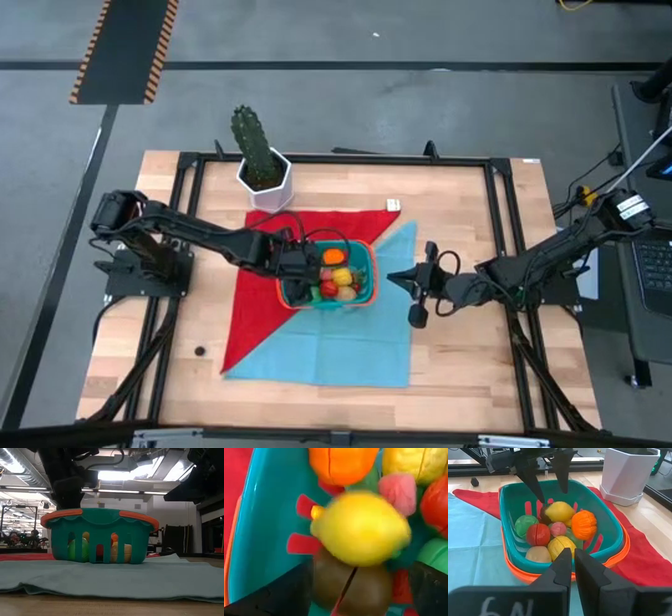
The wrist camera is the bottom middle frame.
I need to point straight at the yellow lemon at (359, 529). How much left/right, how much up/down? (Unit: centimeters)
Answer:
0.0 centimetres to the left, 1.7 centimetres up
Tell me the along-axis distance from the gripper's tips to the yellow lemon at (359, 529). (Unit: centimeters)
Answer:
~1.9 centimetres
